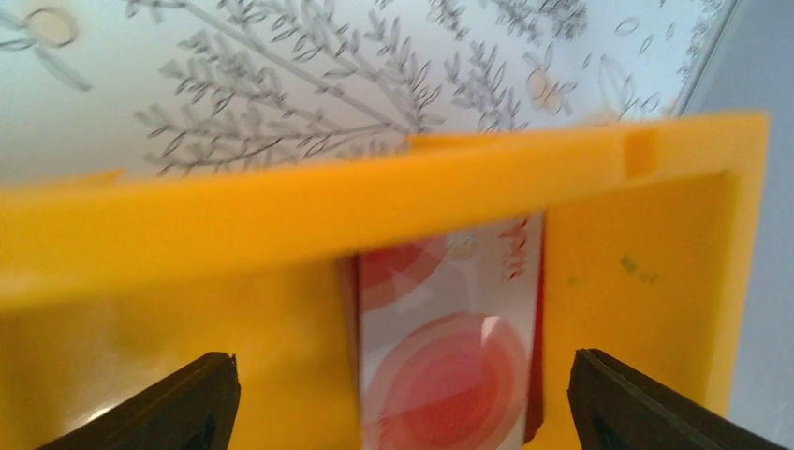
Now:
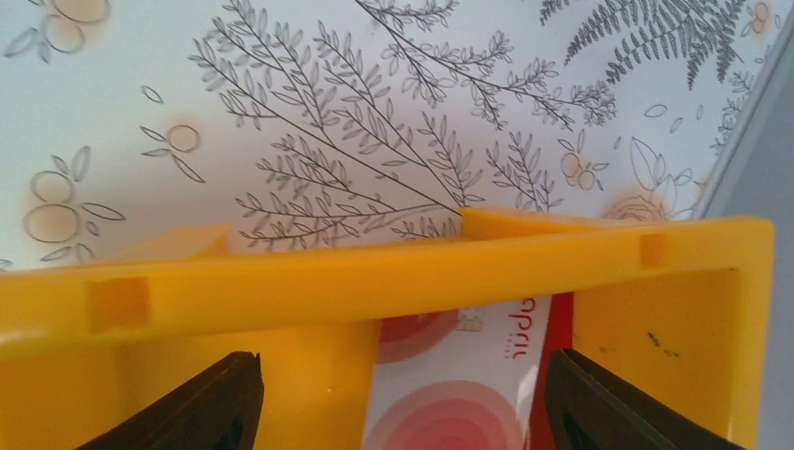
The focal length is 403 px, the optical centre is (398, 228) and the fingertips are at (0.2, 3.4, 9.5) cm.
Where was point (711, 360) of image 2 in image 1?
[692, 282]
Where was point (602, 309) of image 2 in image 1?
[576, 232]
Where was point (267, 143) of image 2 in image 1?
[172, 42]
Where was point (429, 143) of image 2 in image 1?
[378, 52]
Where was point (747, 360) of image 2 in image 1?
[730, 279]
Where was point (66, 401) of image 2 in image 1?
out of view
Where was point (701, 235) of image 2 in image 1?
[691, 133]
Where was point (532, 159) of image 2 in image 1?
[496, 75]
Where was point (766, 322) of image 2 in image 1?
[752, 235]
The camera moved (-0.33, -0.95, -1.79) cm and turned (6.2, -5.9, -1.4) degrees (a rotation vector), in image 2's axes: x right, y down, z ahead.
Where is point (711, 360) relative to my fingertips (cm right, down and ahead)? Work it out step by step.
Match in image 1: (692, 282)
Lens distortion: small
Without the rotation = (692, 282) rotated by (-6.2, 5.9, 1.4) degrees = (767, 343)
Shift in x = 767 − 711 = 56 px
Pixels from centre = 767 − 398 = 369 px
Depth = (focal length × move right − pixels from centre × move ahead) / shift = (403 × (-0.33) − 369 × (-1.79)) / 56 = (-132.99 − (-660.51)) / 56 = 527.52 / 56 = 9.4 cm
Right of the camera = (x − centre x) × depth / focal length = (711 − 398) × 9.4 / 403 = 7.3 cm
Down from the camera = (y − centre y) × depth / focal length = (360 − 228) × 9.4 / 403 = 3.1 cm
From the fingertips = (right, down, depth) − fingertips = (7.3, 3.1, 9.4) − (0.2, 3.4, 9.5) = (7.1, -0.3, -0.1) cm
Between the fingers? no
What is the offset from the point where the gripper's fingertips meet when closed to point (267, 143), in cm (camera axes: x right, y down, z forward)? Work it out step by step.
Match in image 1: (172, 42)
Lens distortion: small
Without the rotation = (172, 42) rotated by (-6.2, 5.9, 1.4) degrees = (235, 96)
Shift in y = 96 − 143 = -47 px
Pixels from centre = 96 − 228 = -132 px
Depth = (focal length × move down − pixels from centre × move ahead) / shift = (403 × (-0.95) − (-132) × (-1.79)) / (-47) = (-382.85 − 236.28) / (-47) = -619.13 / (-47) = 13.2 cm
Right of the camera = (x − centre x) × depth / focal length = (267 − 398) × 13.2 / 403 = -4.3 cm
Down from the camera = (y − centre y) × depth / focal length = (143 − 228) × 13.2 / 403 = -2.8 cm
From the fingertips = (right, down, depth) − fingertips = (-4.3, -2.8, 13.2) − (0.2, 3.4, 9.5) = (-4.5, -6.2, 3.7) cm
Between the fingers? no
